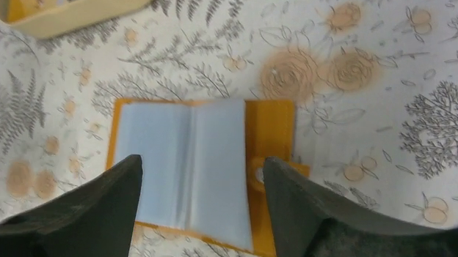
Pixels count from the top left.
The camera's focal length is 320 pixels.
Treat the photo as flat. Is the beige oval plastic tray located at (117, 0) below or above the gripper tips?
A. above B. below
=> A
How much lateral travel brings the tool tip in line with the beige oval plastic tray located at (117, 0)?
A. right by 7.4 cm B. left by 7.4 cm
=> B
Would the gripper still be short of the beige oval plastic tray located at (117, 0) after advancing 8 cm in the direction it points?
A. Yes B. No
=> A
